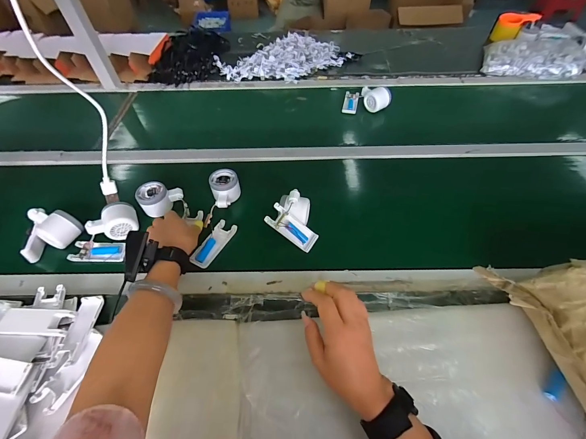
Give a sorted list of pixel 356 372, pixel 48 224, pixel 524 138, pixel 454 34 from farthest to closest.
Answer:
pixel 454 34
pixel 524 138
pixel 48 224
pixel 356 372

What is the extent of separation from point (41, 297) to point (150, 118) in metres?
0.657

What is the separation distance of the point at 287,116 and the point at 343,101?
0.562ft

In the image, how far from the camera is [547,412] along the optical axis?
1.217 ft

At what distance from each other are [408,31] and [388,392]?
127.1 centimetres

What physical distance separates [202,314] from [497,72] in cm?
108.8

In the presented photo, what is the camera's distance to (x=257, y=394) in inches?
15.33

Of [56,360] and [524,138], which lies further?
[524,138]

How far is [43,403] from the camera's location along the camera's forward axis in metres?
0.381

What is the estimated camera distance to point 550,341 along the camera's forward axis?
0.361 metres

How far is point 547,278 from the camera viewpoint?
1.183 ft

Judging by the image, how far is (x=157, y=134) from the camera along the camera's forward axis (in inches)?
36.71

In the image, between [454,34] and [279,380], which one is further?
[454,34]

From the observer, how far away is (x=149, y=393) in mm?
310

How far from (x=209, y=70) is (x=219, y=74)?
0.039 metres

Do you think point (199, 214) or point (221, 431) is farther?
point (199, 214)

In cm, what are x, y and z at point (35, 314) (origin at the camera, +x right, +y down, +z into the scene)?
(-39.8, 14.8, 43.7)

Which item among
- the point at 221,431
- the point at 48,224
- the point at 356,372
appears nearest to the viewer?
the point at 356,372

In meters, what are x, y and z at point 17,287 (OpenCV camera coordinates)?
(-0.480, 0.118, 0.494)

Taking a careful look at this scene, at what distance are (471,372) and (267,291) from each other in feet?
1.046

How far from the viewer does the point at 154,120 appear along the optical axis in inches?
36.33

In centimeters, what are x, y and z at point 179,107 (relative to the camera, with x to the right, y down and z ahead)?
(-36.4, -35.9, 90.7)

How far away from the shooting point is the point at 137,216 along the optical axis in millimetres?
566
